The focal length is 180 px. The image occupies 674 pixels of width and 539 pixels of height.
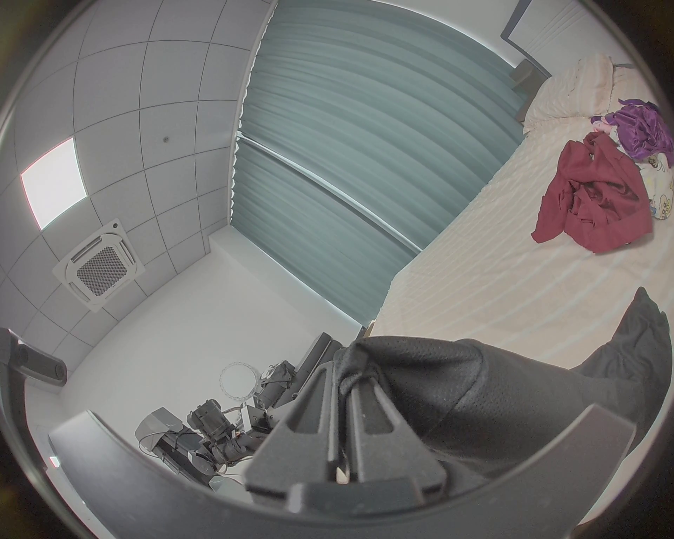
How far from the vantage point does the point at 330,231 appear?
2.065 m

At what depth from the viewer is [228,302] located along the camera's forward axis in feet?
8.172

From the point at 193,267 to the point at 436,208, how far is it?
349.6 cm

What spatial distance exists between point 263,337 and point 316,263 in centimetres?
129.8

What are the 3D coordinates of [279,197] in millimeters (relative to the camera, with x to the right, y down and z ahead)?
(-705, -899, 2111)

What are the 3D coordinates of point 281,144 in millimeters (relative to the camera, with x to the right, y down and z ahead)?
(-589, -1356, 1688)

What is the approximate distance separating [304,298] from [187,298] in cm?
184.1

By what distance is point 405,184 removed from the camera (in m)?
1.413

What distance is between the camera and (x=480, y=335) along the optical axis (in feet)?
1.310

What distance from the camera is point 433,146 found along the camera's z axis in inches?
44.76

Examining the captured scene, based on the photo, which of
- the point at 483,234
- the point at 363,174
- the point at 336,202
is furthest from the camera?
the point at 336,202

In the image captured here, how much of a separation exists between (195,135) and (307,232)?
176.3cm

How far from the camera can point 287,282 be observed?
273.6 cm

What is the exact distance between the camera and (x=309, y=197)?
75.68 inches

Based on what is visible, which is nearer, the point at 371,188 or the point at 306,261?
the point at 371,188

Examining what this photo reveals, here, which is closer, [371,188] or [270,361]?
[371,188]

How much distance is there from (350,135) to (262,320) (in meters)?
2.555

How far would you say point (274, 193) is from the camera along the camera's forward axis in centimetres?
212.1

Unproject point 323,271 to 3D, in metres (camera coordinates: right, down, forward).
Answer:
(-0.167, 0.016, 2.486)

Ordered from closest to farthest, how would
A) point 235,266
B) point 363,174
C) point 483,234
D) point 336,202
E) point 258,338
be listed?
point 483,234, point 363,174, point 336,202, point 258,338, point 235,266

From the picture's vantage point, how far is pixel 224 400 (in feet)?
5.785

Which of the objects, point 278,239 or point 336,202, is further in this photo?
point 278,239

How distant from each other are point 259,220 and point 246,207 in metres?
0.319
